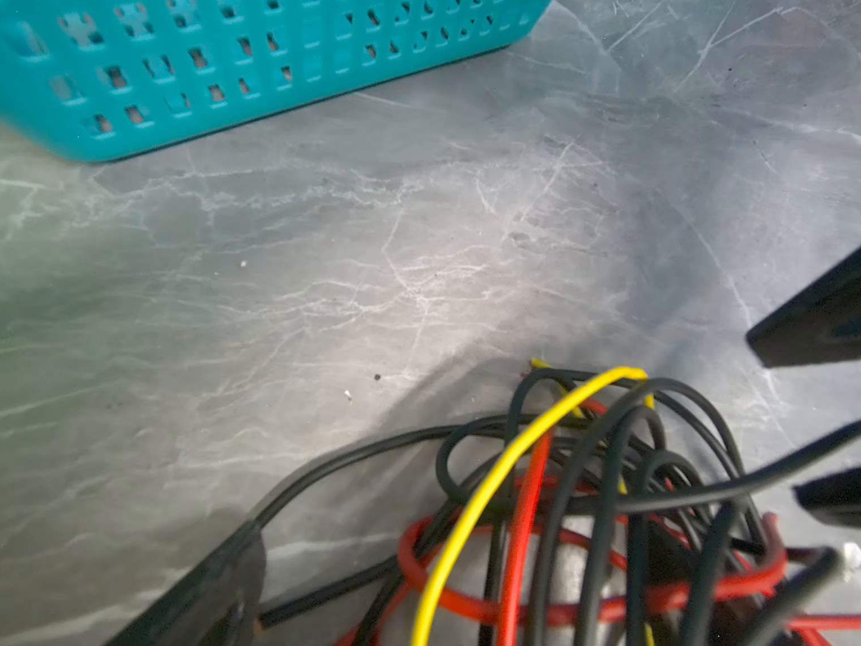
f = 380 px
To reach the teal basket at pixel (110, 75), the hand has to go left.
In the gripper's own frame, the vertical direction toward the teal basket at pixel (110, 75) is up.
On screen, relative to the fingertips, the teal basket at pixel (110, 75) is higher.
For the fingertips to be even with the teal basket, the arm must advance 51 mm.
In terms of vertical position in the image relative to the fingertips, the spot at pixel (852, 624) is further down.
